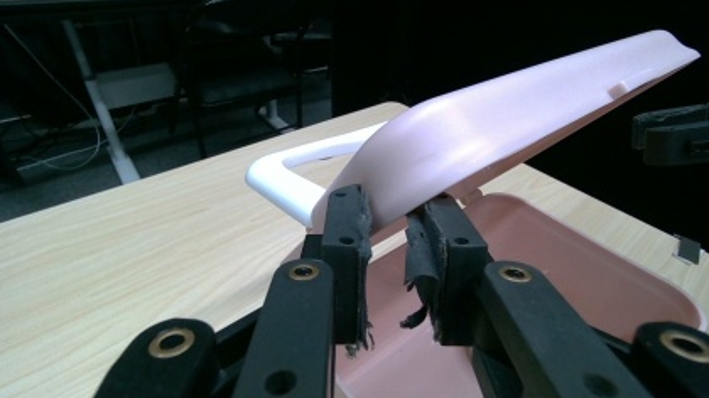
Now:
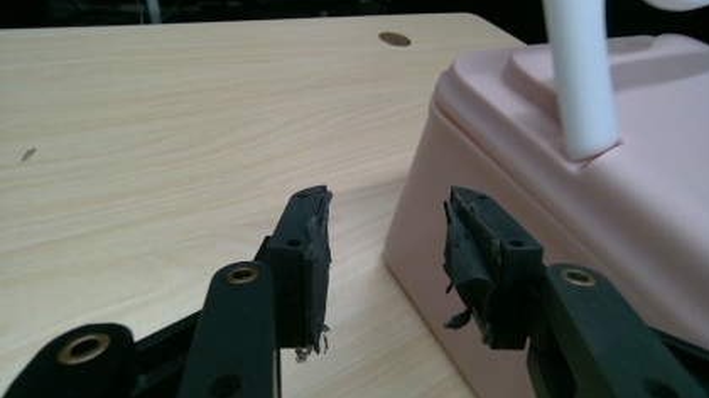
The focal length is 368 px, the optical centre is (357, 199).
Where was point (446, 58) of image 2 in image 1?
hidden
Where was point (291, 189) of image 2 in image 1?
hidden
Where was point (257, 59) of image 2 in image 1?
[191, 211]
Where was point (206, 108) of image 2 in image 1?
[144, 284]
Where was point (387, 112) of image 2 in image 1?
hidden
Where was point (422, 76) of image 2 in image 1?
hidden
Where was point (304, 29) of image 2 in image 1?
[236, 162]
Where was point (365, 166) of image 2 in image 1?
hidden
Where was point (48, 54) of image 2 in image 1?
out of view
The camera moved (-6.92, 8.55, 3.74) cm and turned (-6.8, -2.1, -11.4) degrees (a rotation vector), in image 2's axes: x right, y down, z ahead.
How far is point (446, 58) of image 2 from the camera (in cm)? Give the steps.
Match in image 1: hidden, so can't triangulate
Depth by eye ≈ 53.5 cm
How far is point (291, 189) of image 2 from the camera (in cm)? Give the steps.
Match in image 1: hidden, so can't triangulate
Depth by eye ≈ 29.5 cm
